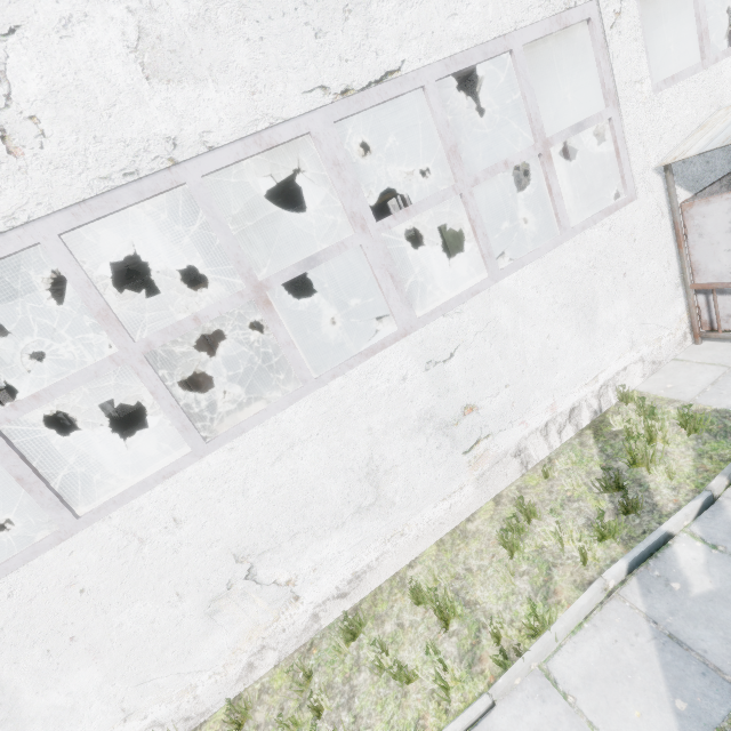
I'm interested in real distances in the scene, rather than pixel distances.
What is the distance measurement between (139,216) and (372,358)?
937 cm

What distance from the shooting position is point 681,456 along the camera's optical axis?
445 cm

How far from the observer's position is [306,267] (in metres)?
3.83

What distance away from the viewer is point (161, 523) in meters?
3.69

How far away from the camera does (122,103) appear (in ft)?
10.1

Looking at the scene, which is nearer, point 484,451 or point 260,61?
point 260,61

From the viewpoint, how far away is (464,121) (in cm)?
1358

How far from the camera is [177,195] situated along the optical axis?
9.84 metres

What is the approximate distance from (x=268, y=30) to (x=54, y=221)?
255cm

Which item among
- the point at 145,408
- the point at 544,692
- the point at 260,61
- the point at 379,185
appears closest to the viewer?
the point at 544,692

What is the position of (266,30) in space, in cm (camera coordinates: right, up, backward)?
(-90, 307, -334)

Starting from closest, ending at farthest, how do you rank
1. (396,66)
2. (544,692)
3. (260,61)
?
(544,692), (260,61), (396,66)

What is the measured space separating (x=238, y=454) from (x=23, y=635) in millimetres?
2488

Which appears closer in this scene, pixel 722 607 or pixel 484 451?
pixel 722 607

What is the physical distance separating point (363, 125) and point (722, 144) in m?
9.99

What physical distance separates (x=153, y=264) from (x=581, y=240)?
17805 millimetres

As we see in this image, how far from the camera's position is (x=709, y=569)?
333 centimetres

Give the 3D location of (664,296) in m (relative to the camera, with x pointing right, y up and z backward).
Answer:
(4.72, 1.09, -5.77)

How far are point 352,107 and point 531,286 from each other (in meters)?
3.03

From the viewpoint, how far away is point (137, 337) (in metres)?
19.2

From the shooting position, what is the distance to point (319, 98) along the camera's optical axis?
359cm

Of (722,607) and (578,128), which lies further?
(578,128)

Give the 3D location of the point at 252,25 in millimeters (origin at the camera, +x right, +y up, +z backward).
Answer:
(-1016, 3069, -3301)
